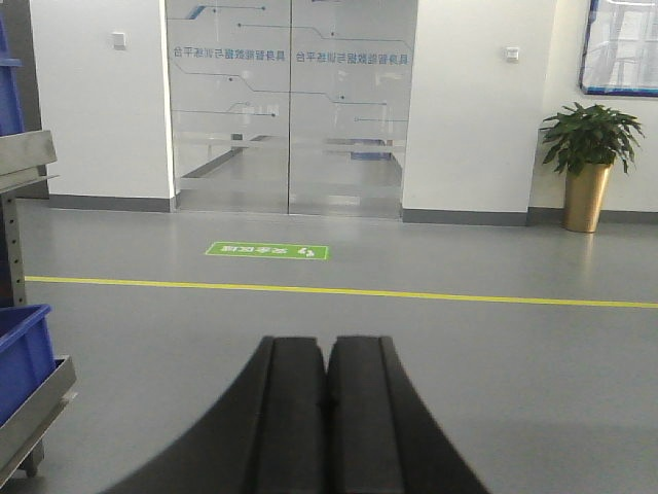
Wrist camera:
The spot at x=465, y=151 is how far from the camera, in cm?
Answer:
381
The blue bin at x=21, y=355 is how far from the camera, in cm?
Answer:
102
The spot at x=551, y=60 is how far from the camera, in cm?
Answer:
385
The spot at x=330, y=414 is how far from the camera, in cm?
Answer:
10
